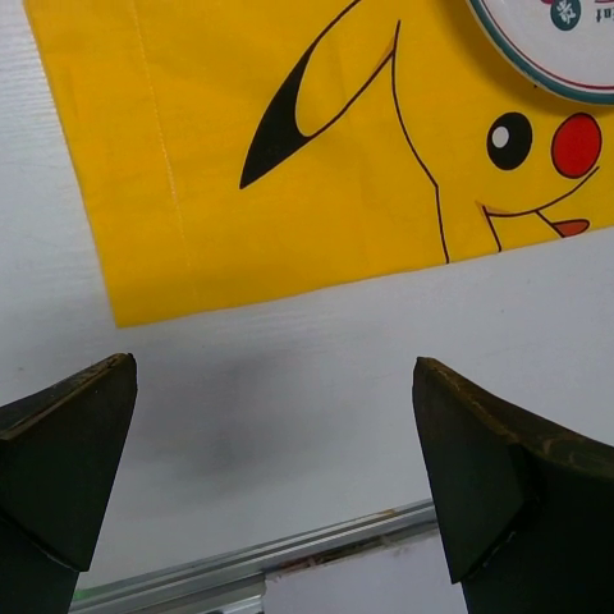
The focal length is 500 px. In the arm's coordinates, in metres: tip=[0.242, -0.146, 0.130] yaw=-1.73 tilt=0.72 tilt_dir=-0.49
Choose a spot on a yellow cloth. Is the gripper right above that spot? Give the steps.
Yellow cloth: pixel (164, 86)
Where the gripper would land: (221, 298)
Gap right in the picture ≈ -0.023 m
Gap up in the picture ≈ 0.101 m
Picture right, in the arm's axes = (cos(yaw), sin(yaw)) = (cos(-1.73), sin(-1.73)) = (-0.159, -0.987)
Picture up, in the arm's axes = (-sin(yaw), cos(yaw)) = (0.987, -0.159)
Move = gap right × picture right + gap up × picture up = -0.023 × (-0.159, -0.987) + 0.101 × (0.987, -0.159) = (0.103, 0.007) m
Target = tip + move = (0.242, -0.146) + (0.103, 0.007) = (0.345, -0.139) m
Distance to move = √(0.103² + 0.007²) = 0.103 m
Lined up (within 0.02 m)? 0.103 ≥ 0.02, so no
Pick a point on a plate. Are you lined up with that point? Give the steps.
Plate: pixel (604, 51)
Where the gripper would land: (221, 298)
Gap right in the picture ≈ 0.207 m
Gap up in the picture ≈ 0.127 m
Picture right, in the arm's axes = (cos(yaw), sin(yaw)) = (cos(-1.73), sin(-1.73)) = (-0.159, -0.987)
Picture up, in the arm's axes = (-sin(yaw), cos(yaw)) = (0.987, -0.159)
Move = gap right × picture right + gap up × picture up = 0.207 × (-0.159, -0.987) + 0.127 × (0.987, -0.159) = (0.092, -0.225) m
Target = tip + move = (0.242, -0.146) + (0.092, -0.225) = (0.334, -0.371) m
Distance to move = √(0.092² + (-0.225)²) = 0.243 m
Lined up (within 0.02 m)? 0.243 ≥ 0.02, so no
